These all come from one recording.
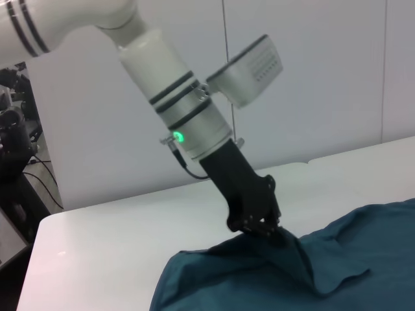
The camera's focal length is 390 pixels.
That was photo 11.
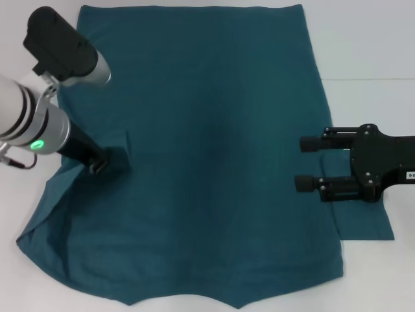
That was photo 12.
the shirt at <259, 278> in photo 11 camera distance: 21.0 inches
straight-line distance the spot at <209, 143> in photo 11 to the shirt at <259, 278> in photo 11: 8.2 inches
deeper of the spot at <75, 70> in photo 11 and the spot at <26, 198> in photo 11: The spot at <26, 198> in photo 11
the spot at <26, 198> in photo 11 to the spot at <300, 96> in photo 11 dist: 51.7 inches
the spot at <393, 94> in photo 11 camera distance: 34.8 inches
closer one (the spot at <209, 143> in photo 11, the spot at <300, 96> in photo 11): The spot at <209, 143> in photo 11
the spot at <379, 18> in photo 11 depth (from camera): 31.8 inches
